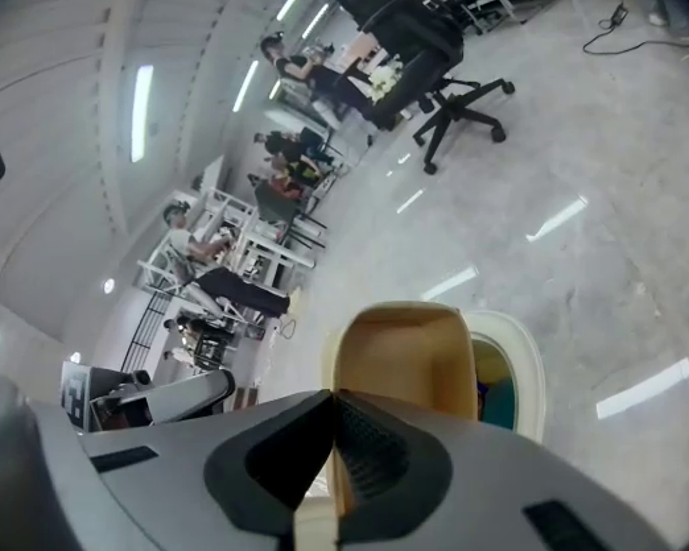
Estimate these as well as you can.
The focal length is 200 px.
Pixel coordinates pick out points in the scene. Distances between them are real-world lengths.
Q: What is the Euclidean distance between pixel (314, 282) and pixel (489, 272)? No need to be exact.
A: About 1415 millimeters.
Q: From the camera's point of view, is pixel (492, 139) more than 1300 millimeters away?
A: No.
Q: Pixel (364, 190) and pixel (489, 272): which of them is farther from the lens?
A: Pixel (364, 190) is further away.
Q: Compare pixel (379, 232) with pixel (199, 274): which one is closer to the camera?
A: That would be pixel (379, 232).
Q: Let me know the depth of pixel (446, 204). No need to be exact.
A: Depth: 803 millimeters.
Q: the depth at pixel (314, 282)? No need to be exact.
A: It's 1767 millimeters away.
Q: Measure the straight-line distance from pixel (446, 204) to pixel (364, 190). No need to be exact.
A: Roughly 995 millimeters.
